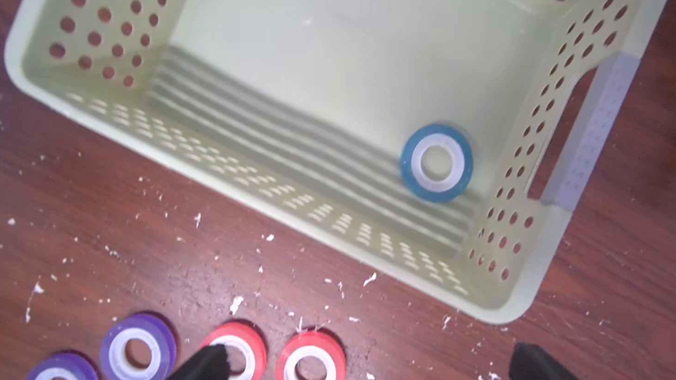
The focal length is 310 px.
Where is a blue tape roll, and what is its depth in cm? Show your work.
Position in the image: (440, 135)
Edge pixels: (400, 163), (472, 163)
Size in the image = 472 - 400 = 72 px
Actual size ≈ 5.5 cm
Depth = focal length × actual size / size in the image = 310 × 5.5 / 72 = 23.7 cm
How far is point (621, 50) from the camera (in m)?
0.157
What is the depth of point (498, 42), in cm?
24.6
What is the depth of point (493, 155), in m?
0.246
